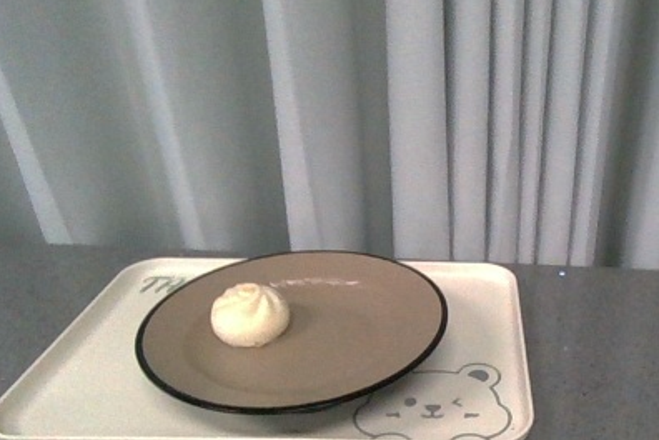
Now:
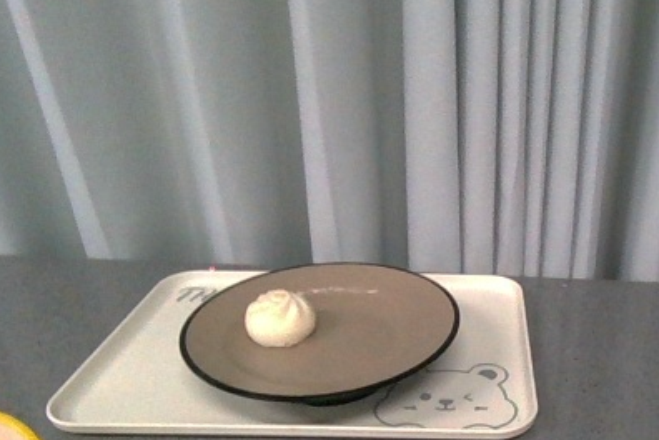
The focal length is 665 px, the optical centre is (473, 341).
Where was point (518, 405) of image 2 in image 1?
[512, 412]
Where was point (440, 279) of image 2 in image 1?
[427, 268]
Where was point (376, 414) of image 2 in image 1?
[356, 422]
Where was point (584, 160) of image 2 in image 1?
[584, 139]
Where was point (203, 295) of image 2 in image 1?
[170, 286]
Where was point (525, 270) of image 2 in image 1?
[519, 256]
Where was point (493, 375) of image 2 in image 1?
[484, 377]
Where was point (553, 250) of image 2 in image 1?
[550, 234]
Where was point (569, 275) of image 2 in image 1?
[567, 262]
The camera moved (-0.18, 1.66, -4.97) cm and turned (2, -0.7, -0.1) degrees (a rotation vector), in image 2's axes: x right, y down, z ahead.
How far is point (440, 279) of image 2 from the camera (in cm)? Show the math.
Same point in image 1: (427, 268)
Lens distortion: small
With the camera's turn undone = (427, 268) rotated by (-2, 0.7, 0.1) degrees = (435, 291)
Shift in y = 291 − 279 = 12 px
Pixels from centre = 291 − 341 = -50 px
Depth = (focal length × move down − pixels from centre × move ahead) ÷ shift = (665 × 1.66 − (-50) × (-4.97)) ÷ 12 = (1103.9 − 248.5) ÷ 12 = 855.4 ÷ 12 = 71.3 cm
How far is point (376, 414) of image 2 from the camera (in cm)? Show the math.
Same point in image 1: (356, 422)
Lens distortion: small
With the camera's turn undone = (356, 422) rotated by (-2, 0.7, 0.1) degrees = (364, 445)
Shift in y = 445 − 414 = 31 px
Pixels from centre = 445 − 341 = 104 px
Depth = (focal length × move down − pixels from centre × move ahead) ÷ shift = (665 × 1.66 − 104 × (-4.97)) ÷ 31 = (1103.9 − (-516.88)) ÷ 31 = 1620.78 ÷ 31 = 52.3 cm
